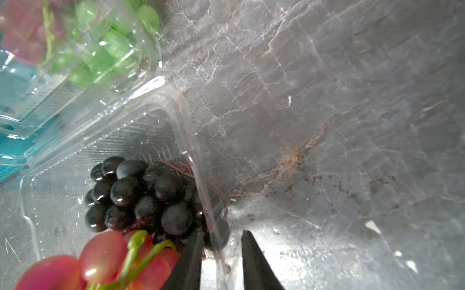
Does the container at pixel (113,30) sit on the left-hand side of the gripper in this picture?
Yes
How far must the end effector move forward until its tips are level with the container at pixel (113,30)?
7.7 centimetres.
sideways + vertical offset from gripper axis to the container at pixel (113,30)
Left: 8.1 centimetres and up: 10.5 centimetres.
